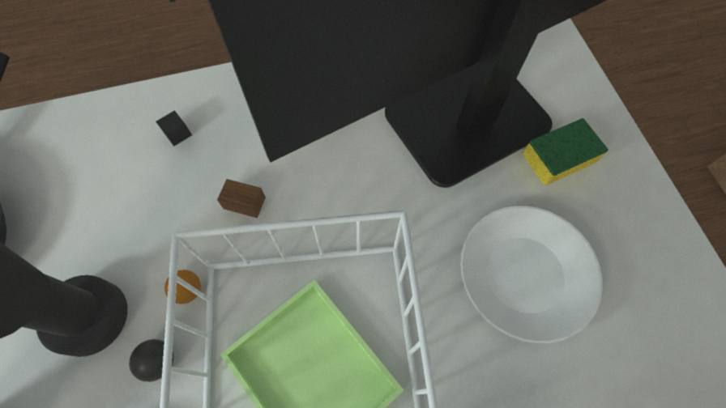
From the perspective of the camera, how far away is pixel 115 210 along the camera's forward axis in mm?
631

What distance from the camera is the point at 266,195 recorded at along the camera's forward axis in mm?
642

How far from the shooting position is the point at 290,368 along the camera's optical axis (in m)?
0.546

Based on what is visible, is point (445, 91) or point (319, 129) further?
point (445, 91)

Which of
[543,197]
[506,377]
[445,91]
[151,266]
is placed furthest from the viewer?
[445,91]

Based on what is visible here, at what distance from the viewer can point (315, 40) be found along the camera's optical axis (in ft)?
1.239

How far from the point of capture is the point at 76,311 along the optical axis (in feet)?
1.639

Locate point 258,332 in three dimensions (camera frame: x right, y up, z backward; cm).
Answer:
(-13.0, -16.0, -55.8)

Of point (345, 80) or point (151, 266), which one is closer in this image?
point (345, 80)

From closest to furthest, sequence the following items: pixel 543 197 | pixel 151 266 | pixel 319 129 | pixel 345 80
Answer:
pixel 345 80, pixel 319 129, pixel 151 266, pixel 543 197

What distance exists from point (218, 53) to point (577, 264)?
5.138ft

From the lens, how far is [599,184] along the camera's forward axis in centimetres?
65.4

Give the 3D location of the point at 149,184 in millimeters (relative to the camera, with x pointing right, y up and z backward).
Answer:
(-309, 29, -648)

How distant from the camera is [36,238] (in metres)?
0.613

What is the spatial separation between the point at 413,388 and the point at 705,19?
6.874 feet

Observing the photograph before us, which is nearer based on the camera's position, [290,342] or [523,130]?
[290,342]

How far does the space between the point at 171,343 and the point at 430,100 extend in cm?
49.2

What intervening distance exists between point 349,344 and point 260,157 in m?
0.300

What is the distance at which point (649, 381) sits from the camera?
0.546 m

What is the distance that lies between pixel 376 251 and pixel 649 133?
1451mm

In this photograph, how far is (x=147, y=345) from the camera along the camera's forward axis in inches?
20.37

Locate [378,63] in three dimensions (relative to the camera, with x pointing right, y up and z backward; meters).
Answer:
(0.016, 0.141, -0.450)

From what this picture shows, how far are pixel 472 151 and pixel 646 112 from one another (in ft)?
4.377
